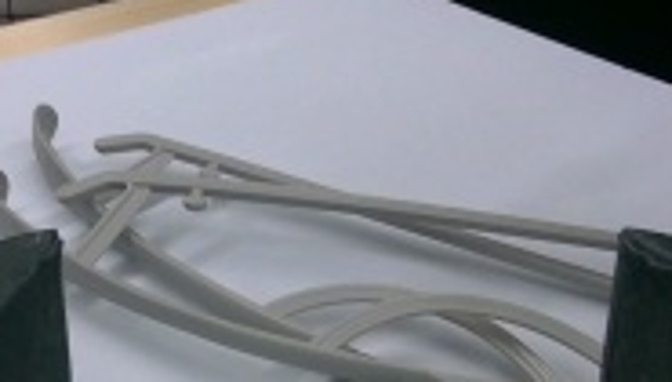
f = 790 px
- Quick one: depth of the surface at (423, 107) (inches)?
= 19.6
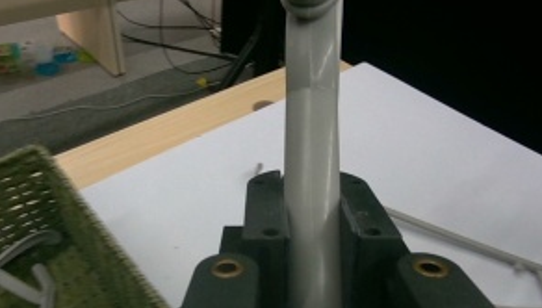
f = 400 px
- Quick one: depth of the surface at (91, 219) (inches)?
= 11.7
